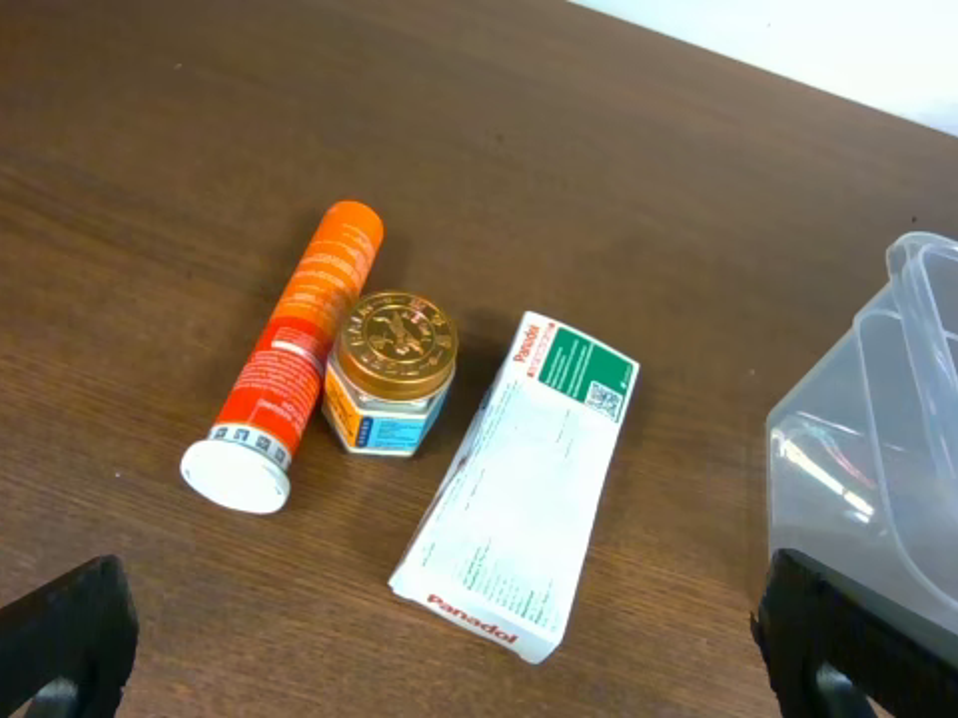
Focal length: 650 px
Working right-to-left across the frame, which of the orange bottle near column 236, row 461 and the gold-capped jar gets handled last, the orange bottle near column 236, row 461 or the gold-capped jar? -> the orange bottle
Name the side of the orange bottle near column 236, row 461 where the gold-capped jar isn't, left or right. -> left
